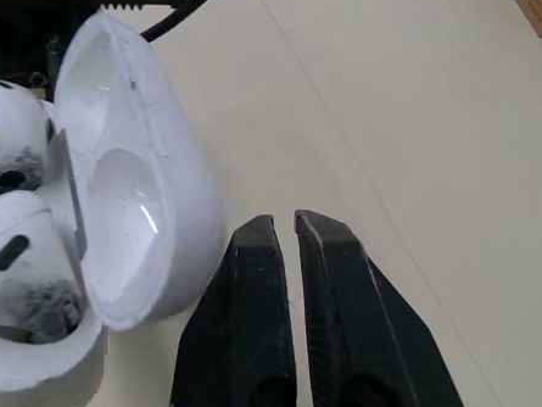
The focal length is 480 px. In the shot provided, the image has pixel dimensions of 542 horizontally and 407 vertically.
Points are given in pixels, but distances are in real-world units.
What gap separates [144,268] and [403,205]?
0.807 ft

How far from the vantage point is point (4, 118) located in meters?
0.068

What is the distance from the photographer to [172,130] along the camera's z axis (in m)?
0.060

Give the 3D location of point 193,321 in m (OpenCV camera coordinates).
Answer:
(-0.012, 0.017, 0.071)

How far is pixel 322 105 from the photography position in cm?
32.8

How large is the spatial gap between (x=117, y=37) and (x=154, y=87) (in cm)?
1.1

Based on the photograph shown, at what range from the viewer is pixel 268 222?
0.093 m

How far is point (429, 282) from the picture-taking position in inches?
10.01

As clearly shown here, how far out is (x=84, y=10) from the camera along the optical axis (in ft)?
0.427

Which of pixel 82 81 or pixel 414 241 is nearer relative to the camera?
pixel 82 81

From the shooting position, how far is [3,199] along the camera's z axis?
6.6 centimetres

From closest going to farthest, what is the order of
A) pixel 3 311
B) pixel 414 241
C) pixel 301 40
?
pixel 3 311
pixel 414 241
pixel 301 40

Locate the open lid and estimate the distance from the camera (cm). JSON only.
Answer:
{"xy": [143, 193], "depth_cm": 6.0}

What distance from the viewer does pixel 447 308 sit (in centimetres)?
24.6

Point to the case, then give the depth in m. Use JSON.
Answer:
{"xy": [16, 375], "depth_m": 0.059}

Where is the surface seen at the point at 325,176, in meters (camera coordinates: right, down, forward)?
(0.033, -0.017, 0.289)

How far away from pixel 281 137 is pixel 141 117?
0.810ft

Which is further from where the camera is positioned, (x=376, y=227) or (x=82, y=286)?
(x=376, y=227)
